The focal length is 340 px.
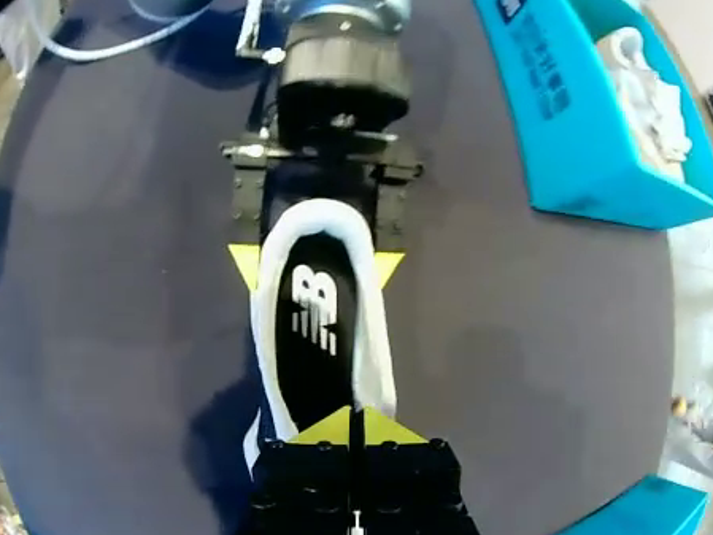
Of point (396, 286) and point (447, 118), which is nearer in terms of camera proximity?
point (396, 286)

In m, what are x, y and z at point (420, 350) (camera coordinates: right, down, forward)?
(0.053, 0.069, 0.272)

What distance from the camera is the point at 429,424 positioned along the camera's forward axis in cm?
26.3

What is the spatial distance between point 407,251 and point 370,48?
0.584ft

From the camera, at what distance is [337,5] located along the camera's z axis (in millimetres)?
161

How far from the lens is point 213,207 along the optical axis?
25.8cm

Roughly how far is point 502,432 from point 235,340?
0.854 ft

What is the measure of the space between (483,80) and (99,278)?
1.476 ft

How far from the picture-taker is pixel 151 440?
0.720 ft

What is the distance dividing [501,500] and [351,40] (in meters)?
0.405

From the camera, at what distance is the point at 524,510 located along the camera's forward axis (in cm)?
26.7

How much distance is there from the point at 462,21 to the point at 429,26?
6.2 cm

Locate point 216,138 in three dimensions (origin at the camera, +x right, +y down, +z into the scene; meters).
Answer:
(-0.125, -0.117, 0.266)

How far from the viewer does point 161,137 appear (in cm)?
25.7

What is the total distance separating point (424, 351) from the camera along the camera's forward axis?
27.2 cm

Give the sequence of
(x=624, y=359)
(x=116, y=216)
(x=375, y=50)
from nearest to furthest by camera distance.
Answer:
(x=375, y=50) < (x=116, y=216) < (x=624, y=359)

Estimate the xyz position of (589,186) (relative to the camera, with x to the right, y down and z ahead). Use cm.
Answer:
(20.3, -7.4, 23.4)

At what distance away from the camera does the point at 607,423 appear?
0.986 ft

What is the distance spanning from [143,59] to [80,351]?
0.311m

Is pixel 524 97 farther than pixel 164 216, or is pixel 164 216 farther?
pixel 524 97

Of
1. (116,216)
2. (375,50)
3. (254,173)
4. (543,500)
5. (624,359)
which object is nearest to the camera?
(375,50)

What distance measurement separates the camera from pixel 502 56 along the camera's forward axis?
32.3 centimetres

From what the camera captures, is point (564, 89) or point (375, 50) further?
point (564, 89)
